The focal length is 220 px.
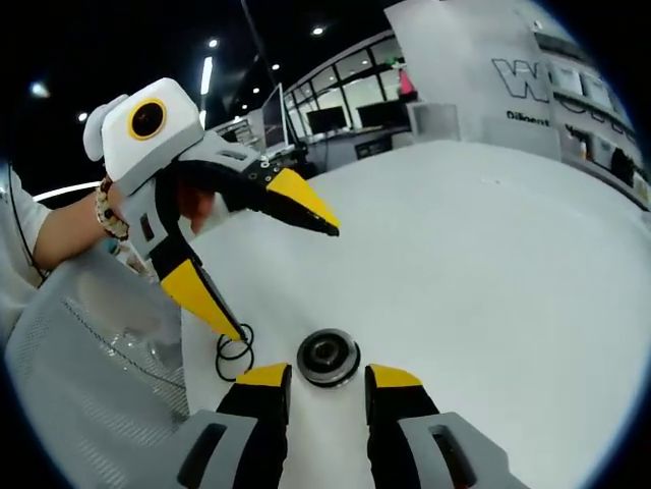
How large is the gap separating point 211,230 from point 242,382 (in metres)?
0.514

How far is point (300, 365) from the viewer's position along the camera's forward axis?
0.131 m

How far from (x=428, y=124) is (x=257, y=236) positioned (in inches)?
66.65

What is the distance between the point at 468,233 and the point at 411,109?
5.152 ft

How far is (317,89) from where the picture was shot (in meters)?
3.206

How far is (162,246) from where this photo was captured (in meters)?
0.089

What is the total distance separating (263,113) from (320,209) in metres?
0.924

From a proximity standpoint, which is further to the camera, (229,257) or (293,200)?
(229,257)

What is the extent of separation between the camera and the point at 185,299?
3.35 inches

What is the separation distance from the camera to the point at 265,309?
21.1 centimetres

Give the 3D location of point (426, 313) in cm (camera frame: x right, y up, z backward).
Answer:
(8.0, -4.4, -15.8)

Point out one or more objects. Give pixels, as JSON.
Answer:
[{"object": "rings", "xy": [235, 356]}]

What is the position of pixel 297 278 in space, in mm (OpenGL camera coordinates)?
(-35, -22, -240)

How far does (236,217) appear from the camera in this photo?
522 mm

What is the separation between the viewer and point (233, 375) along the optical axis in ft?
0.497

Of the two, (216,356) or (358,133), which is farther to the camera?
(358,133)

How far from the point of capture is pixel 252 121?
404.9 cm

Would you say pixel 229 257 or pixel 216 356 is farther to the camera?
pixel 229 257
